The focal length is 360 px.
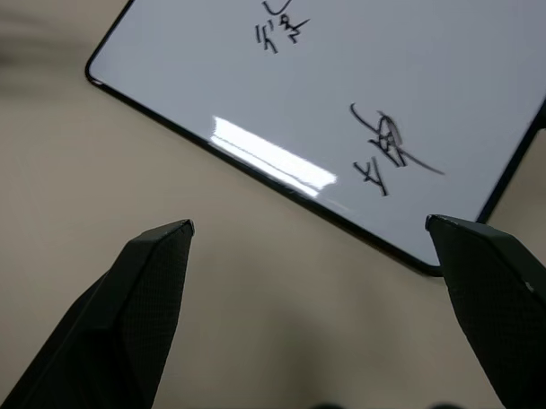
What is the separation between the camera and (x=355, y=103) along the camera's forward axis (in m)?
0.214

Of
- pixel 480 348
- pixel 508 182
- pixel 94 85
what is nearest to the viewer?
pixel 480 348

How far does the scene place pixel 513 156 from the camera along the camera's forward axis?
185 millimetres

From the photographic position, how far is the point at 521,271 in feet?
0.222

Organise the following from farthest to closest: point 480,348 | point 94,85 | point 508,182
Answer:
point 94,85, point 508,182, point 480,348

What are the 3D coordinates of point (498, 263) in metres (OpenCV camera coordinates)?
(0.046, 0.012, 0.072)

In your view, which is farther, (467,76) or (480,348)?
(467,76)

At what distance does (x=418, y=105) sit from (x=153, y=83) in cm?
18.2

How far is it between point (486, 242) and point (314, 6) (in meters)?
0.215

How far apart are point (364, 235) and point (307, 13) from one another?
155mm

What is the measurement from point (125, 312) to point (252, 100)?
19.3 centimetres

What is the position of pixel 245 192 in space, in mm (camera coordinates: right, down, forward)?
(-17, -7, 216)

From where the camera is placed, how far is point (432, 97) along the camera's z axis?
20.3 cm

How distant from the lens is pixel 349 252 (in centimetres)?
19.5

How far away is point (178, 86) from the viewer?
250 millimetres

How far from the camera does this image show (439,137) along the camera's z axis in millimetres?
197

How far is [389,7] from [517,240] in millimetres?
199

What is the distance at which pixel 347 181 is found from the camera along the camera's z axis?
0.673 feet

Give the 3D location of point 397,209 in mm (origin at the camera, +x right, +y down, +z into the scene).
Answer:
(69, 3, 195)

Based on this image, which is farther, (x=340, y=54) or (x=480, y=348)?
(x=340, y=54)

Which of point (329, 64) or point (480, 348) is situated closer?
point (480, 348)

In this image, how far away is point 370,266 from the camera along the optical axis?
0.190 m
